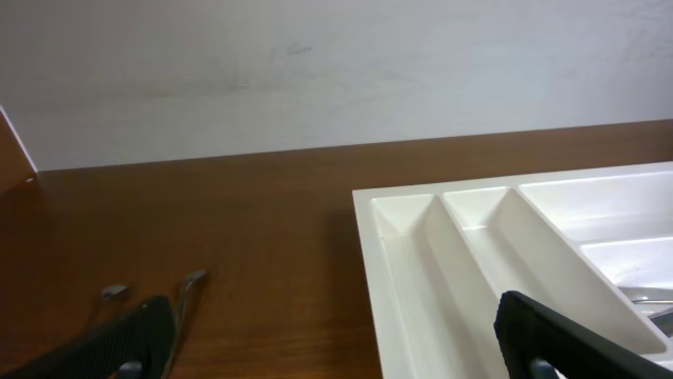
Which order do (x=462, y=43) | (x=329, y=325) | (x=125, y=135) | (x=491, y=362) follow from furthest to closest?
(x=125, y=135) > (x=462, y=43) > (x=329, y=325) > (x=491, y=362)

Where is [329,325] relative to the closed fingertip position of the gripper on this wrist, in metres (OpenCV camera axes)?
(-0.006, 0.081, 0.194)

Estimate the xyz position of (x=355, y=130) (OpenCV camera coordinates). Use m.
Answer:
(0.032, -0.107, 0.609)

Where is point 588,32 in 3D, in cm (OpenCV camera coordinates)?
(40.4, -25.5, 54.4)

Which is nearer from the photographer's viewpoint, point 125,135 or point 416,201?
point 416,201

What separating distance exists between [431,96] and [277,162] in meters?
0.29

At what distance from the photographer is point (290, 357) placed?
0.875ft

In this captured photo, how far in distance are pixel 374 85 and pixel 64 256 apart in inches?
19.43

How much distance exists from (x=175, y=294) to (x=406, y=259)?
0.23m

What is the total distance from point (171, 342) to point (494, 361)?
24.0cm

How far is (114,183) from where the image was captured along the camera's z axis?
559 millimetres

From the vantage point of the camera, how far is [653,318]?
0.882ft

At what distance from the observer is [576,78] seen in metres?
0.58

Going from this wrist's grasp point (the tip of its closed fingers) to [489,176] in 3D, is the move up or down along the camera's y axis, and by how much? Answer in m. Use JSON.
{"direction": "up", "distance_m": 0.054}

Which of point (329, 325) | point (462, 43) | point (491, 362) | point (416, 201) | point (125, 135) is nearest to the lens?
point (491, 362)

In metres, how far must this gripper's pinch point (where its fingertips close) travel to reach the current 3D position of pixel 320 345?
0.20

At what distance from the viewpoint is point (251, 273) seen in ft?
1.16

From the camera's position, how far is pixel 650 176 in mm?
373

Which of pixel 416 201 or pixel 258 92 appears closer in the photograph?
pixel 416 201

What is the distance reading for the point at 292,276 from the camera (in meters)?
0.34

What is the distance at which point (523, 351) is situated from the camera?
0.273 feet

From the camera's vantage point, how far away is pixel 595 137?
0.57 meters

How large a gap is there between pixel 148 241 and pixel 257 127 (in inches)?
10.64

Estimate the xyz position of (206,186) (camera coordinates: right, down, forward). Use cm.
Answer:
(-20.1, -0.5, 52.3)

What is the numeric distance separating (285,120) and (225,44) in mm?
151

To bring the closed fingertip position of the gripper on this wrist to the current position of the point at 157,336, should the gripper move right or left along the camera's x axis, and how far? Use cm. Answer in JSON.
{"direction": "left", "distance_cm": 4.6}

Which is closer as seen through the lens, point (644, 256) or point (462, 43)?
point (644, 256)
